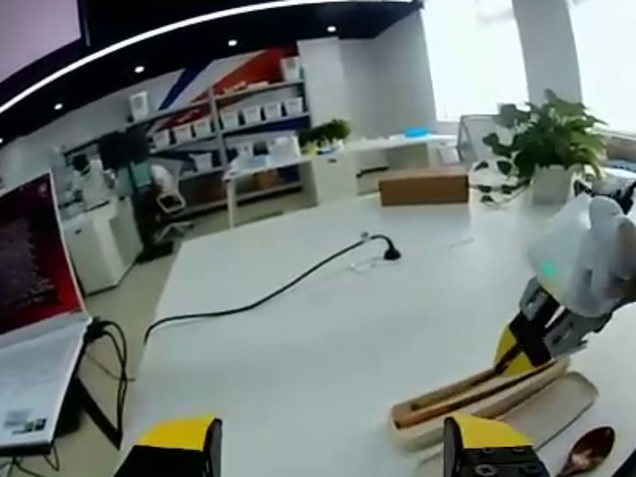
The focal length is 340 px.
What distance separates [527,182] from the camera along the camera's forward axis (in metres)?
0.910

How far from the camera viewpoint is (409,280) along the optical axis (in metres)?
0.615

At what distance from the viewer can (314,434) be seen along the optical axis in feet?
1.069

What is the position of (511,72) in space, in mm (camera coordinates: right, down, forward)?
(1981, -1826, 2821)

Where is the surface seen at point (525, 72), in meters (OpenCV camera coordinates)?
(1.959, -1.688, 2.531)

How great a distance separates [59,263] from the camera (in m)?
0.414

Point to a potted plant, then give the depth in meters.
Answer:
[544, 143], 0.843 meters

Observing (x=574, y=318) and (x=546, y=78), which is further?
(x=546, y=78)

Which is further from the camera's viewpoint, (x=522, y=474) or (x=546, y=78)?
(x=546, y=78)

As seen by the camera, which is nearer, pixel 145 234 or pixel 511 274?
pixel 511 274

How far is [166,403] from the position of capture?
1.328 feet

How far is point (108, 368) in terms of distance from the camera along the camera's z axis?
6.232 ft

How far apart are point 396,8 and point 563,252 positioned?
5.669 m

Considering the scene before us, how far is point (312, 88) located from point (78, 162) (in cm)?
387.4

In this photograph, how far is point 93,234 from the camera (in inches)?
119.07

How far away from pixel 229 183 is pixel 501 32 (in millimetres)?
3348

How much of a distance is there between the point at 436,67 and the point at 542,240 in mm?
4745

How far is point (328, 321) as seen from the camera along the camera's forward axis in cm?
53.4
